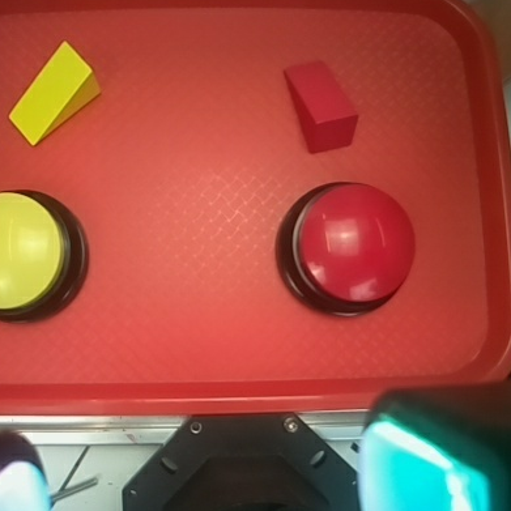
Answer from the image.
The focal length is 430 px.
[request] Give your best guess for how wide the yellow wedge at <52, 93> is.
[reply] 3.4cm
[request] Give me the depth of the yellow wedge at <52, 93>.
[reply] 28.4cm
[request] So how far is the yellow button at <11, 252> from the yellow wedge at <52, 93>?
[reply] 11.4cm
